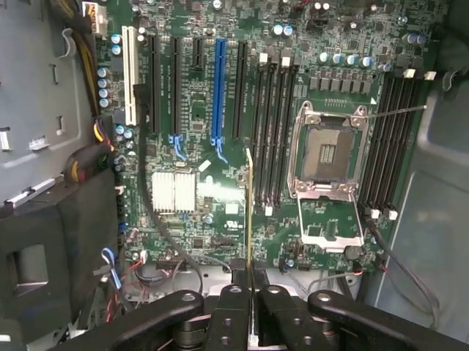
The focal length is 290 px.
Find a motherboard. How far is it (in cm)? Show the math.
Location: (286, 107)
Endpoints: (114, 135), (415, 135)
Size in the image = 415 - 114 = 301 px
Real size: about 30.8 cm
Distance from the camera = focal length * real size / size in the image = 290 * 30.8 / 301 = 29.7 cm
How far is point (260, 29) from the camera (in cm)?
26.3
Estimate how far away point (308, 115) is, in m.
0.28
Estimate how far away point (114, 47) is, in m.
0.26
